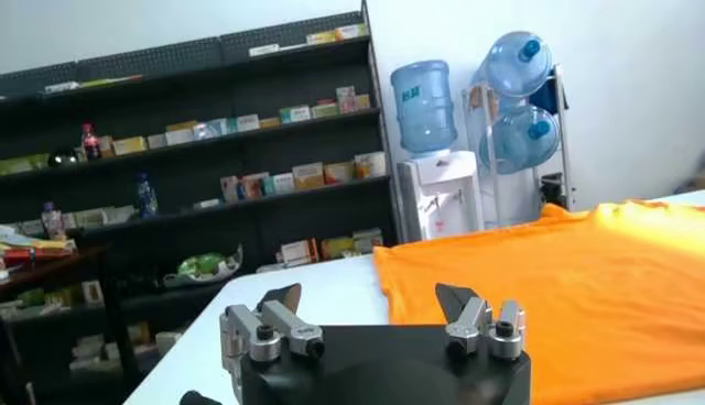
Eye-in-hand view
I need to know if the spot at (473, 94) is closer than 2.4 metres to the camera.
yes
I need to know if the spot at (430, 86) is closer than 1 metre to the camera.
no
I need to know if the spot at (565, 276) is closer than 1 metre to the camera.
yes
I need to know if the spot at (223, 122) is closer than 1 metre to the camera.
no
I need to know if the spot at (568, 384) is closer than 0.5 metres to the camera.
yes
